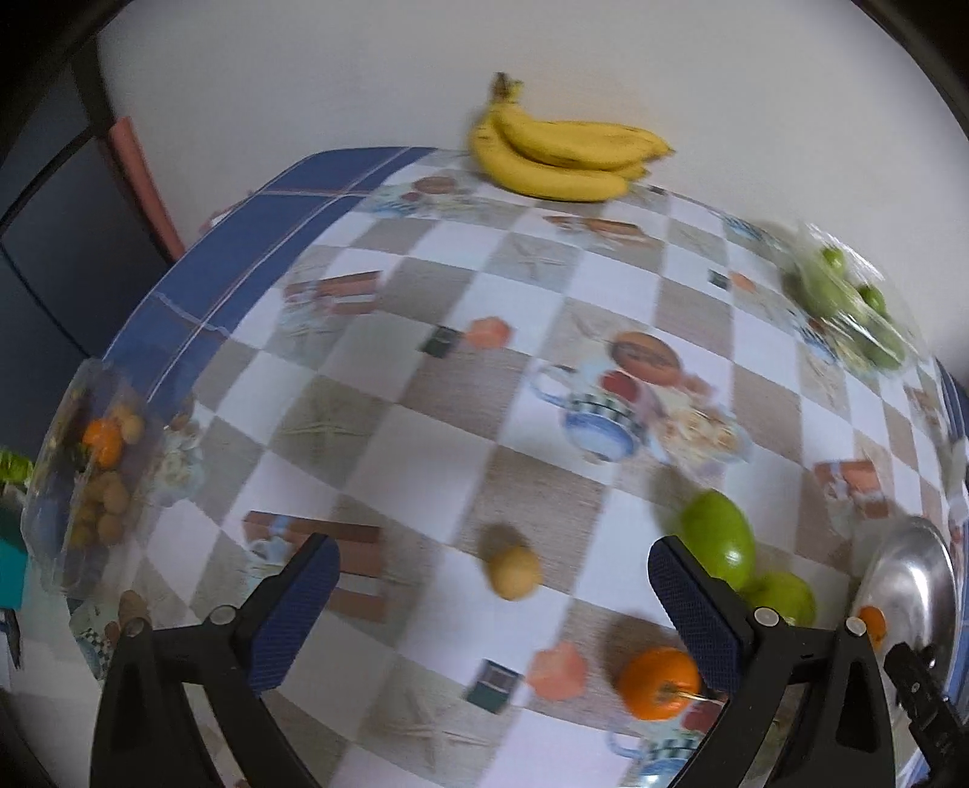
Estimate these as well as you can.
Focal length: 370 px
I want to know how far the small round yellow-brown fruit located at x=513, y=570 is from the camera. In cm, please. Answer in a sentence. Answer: The camera sees the small round yellow-brown fruit located at x=513, y=570 at a depth of 15 centimetres.
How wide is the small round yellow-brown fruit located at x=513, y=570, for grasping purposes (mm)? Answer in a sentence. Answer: The small round yellow-brown fruit located at x=513, y=570 has a width of 23 millimetres.
